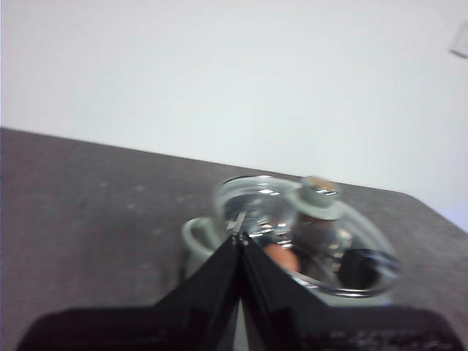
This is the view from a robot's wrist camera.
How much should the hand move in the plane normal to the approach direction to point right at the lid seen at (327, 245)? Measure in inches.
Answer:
The sideways and vertical offset from the gripper's axis to the lid seen at (327, 245) is 5 inches to the right and 7 inches down.
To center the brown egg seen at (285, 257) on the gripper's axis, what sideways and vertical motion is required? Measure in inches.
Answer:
Shift 2 inches to the right and 7 inches down.
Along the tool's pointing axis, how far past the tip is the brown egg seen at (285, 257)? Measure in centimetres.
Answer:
Roughly 24 centimetres.
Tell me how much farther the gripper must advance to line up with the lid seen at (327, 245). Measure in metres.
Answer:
0.30 metres more.
